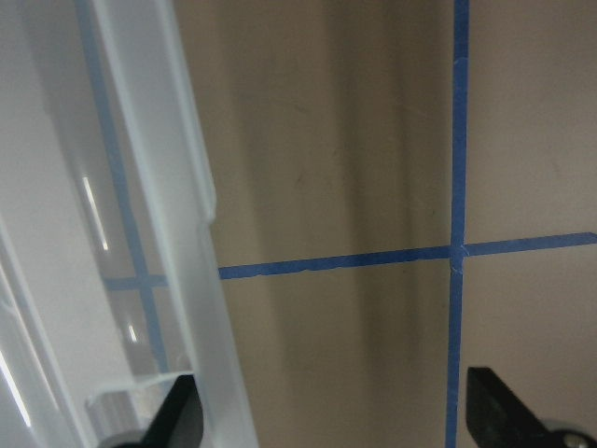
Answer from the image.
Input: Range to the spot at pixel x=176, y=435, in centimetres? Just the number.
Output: 11.4
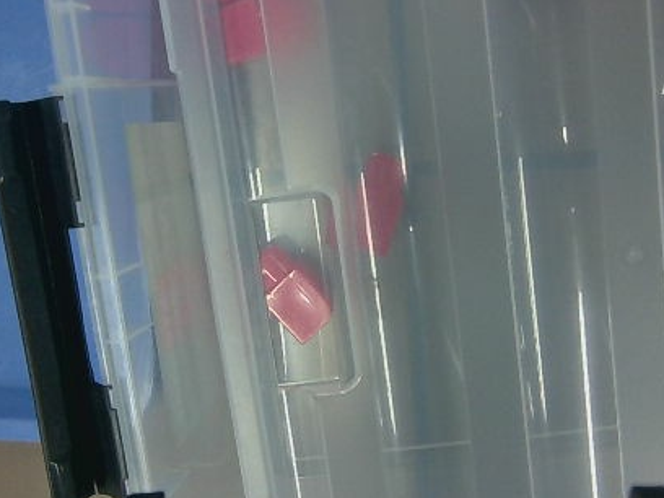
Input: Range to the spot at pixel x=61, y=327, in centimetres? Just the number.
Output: 30.9
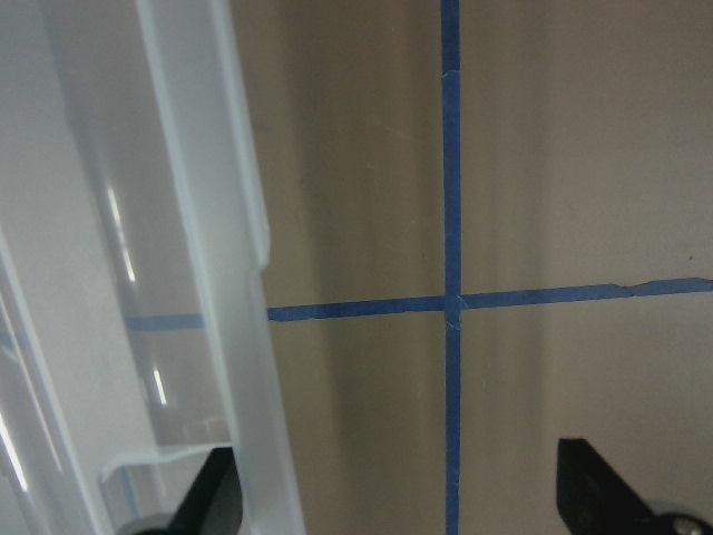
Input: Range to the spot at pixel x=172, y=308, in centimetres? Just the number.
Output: 32.1
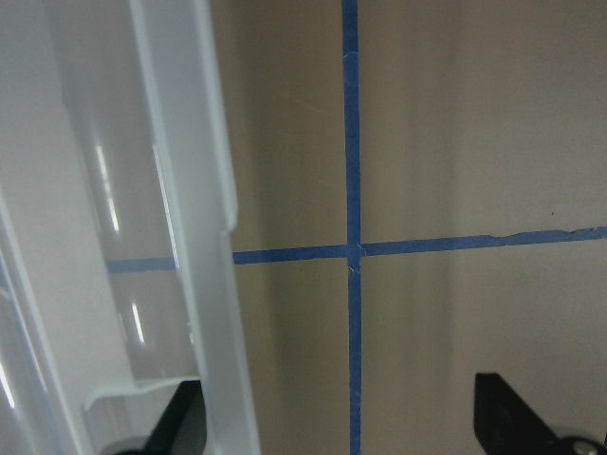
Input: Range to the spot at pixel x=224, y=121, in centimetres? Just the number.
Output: 28.9
